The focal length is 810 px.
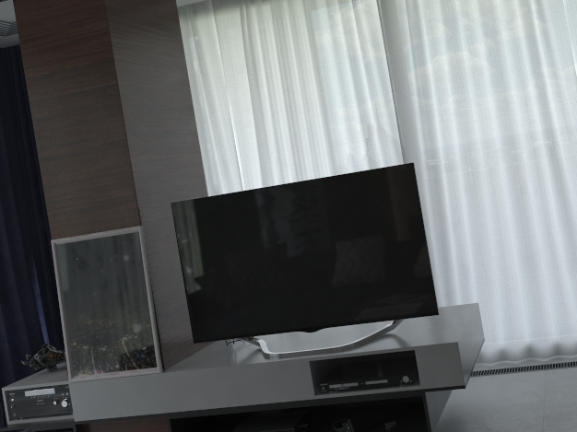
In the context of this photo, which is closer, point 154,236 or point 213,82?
point 154,236

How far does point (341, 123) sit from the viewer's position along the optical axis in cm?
519

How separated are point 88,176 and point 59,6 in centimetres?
84

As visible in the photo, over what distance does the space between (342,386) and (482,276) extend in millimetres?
1595

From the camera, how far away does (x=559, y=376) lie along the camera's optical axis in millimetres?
4439

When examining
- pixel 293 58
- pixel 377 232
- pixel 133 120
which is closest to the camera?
pixel 377 232

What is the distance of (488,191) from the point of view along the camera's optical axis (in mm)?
4872

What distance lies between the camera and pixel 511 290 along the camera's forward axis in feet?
15.9

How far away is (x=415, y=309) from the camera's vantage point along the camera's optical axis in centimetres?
372

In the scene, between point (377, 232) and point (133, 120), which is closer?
point (377, 232)

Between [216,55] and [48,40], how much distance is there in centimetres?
152

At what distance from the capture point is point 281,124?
5.31 meters

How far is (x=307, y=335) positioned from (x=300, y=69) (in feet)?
6.00

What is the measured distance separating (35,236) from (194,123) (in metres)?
1.83

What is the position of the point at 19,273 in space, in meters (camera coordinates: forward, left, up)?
(5.71, 1.82, -0.38)

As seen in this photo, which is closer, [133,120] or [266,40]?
[133,120]

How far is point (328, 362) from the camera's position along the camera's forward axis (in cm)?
394

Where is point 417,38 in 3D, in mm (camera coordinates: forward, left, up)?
(4859, -780, 1081)

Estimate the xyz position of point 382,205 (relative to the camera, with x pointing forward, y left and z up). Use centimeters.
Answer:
(372, -43, 5)

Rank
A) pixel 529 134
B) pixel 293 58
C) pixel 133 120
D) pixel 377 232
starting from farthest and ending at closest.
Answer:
pixel 293 58 → pixel 529 134 → pixel 133 120 → pixel 377 232

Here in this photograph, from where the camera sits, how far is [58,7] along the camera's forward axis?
401cm

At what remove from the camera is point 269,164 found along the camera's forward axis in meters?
5.32

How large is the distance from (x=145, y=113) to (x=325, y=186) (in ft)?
3.39
